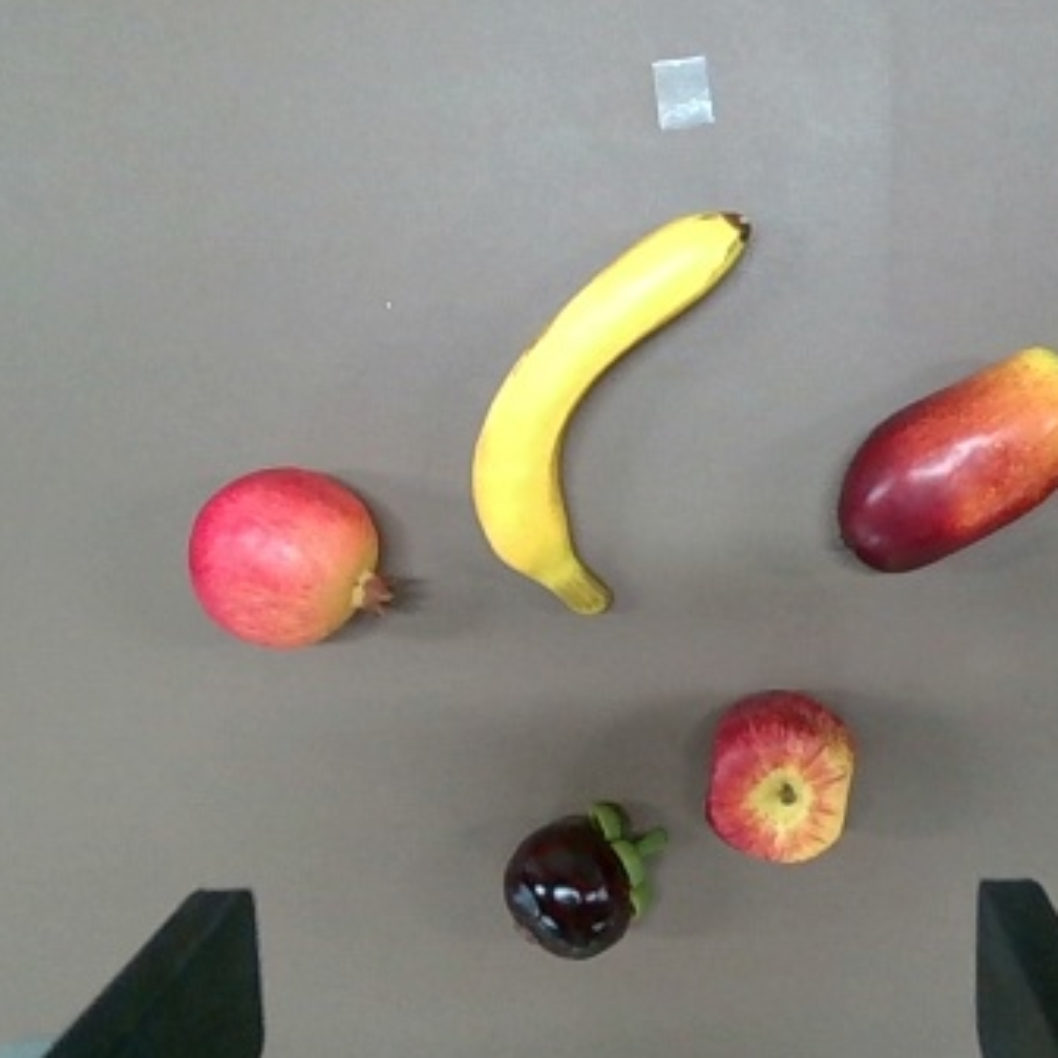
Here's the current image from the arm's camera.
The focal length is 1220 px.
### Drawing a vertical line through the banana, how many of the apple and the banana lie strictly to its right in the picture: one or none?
One

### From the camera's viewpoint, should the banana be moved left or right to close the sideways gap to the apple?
Right

